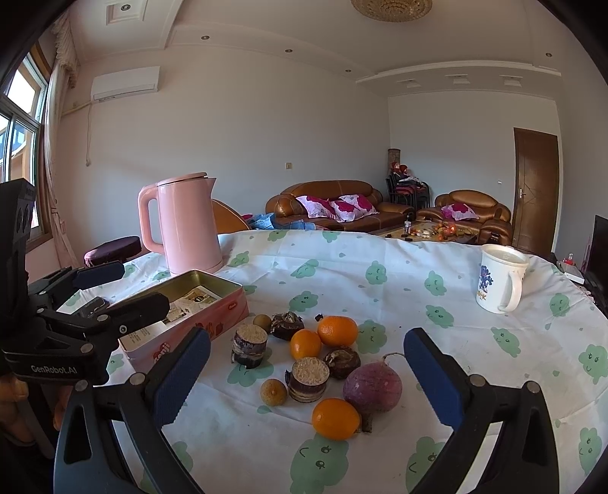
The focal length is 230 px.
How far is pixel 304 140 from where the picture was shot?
3.03 m

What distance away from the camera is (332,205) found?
110.40 inches

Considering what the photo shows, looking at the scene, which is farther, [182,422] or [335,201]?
[335,201]

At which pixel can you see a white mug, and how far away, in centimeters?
(497, 283), 27.7 centimeters

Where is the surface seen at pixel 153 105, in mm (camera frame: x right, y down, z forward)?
(-1663, -1698, 1681)

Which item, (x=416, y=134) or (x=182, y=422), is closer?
(x=182, y=422)

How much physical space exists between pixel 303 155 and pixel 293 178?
38.4 cm

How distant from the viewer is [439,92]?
2.99 metres

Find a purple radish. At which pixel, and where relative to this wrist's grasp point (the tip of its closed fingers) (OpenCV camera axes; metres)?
(372, 386), offset (0.051, 0.063, 0.033)

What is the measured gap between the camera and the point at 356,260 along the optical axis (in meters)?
0.48

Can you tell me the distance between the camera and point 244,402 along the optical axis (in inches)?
7.61

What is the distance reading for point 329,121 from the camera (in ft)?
10.48

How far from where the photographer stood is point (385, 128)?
403.1 cm

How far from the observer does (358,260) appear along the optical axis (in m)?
0.48

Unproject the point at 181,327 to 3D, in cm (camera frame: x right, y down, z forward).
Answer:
(-15.2, 7.9, 24.5)

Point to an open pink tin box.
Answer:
[197,323]

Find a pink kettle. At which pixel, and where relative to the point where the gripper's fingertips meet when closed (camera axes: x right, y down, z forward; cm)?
(186, 224), offset (-26.1, -11.6, 32.2)

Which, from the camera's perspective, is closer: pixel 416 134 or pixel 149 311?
pixel 149 311

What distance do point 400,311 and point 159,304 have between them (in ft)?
1.04

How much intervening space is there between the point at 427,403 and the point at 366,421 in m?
0.07

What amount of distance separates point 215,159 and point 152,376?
2.79 metres
